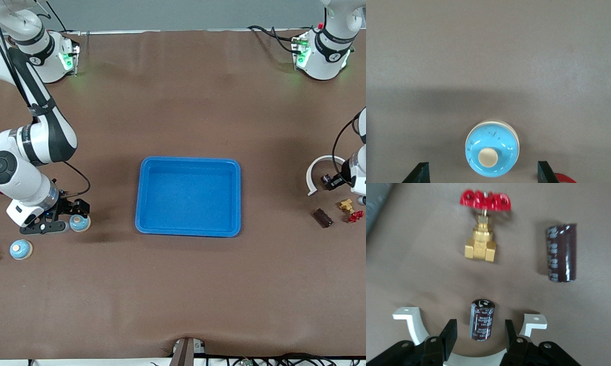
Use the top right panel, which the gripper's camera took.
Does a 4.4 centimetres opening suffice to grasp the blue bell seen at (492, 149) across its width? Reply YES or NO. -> NO
